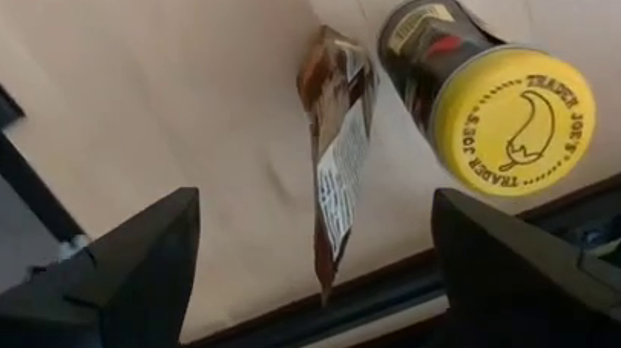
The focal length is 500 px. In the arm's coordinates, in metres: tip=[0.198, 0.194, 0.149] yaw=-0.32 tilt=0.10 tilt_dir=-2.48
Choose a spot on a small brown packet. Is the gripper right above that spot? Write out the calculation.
Small brown packet: at (336, 78)
Where the gripper would land: (311, 25)
Error right in the picture ≈ 0.009 m
Error up in the picture ≈ -0.006 m
Picture right, in the arm's axes = (cos(yaw), sin(yaw)) = (cos(-0.32), sin(-0.32)) = (0.949, -0.315)
Picture up, in the arm's axes = (-sin(yaw), cos(yaw)) = (0.315, 0.949)
Move = error right × picture right + error up × picture up = 0.009 × (0.949, -0.315) + (-0.006) × (0.315, 0.949) = (0.007, -0.009) m
Target = tip + move = (0.198, 0.194) + (0.007, -0.009) = (0.205, 0.185) m
Length of the move = √(0.007² + (-0.009)²) = 0.011 m
Lined up (within 0.02 m)? 0.011 < 0.02, so yes
